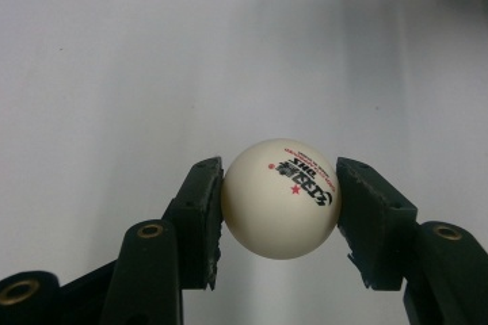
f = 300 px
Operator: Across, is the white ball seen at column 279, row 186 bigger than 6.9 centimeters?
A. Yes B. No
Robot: B
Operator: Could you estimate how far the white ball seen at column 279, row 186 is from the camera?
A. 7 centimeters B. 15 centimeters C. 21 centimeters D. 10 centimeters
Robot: A
